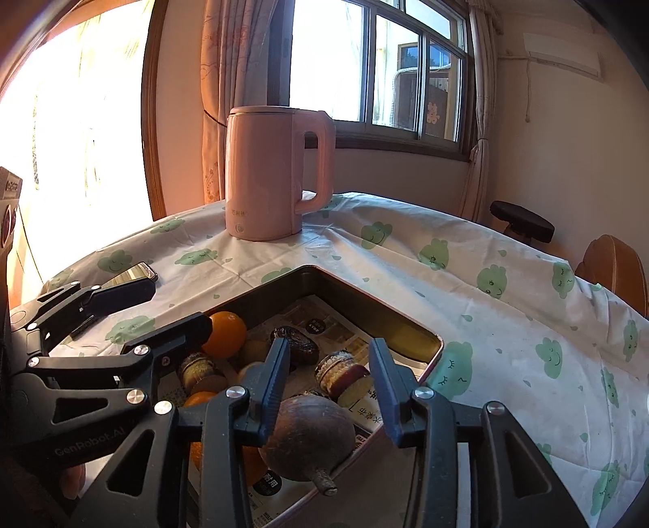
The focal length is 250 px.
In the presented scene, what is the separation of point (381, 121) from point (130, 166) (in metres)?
1.424

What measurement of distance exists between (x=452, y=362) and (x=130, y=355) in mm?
237

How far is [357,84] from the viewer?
1112mm

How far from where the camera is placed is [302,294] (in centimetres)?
25.9

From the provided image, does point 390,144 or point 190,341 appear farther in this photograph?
point 390,144

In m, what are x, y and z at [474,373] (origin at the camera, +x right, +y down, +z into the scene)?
(0.133, 0.085, 0.185)

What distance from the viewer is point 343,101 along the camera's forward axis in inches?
44.80

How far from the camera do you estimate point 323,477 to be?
8.0 centimetres

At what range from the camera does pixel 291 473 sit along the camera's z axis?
0.088 m

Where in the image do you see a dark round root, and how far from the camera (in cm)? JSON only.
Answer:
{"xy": [308, 438], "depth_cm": 9.2}

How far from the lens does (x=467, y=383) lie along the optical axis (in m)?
0.179

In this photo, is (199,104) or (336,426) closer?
(336,426)

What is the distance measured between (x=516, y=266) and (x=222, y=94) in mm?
1011

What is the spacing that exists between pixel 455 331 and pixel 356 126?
4.410ft

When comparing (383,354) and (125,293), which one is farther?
(125,293)

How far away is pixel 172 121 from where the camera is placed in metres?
0.692

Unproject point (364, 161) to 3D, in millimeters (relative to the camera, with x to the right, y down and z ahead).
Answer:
(209, -667, 1284)

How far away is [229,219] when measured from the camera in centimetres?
39.1
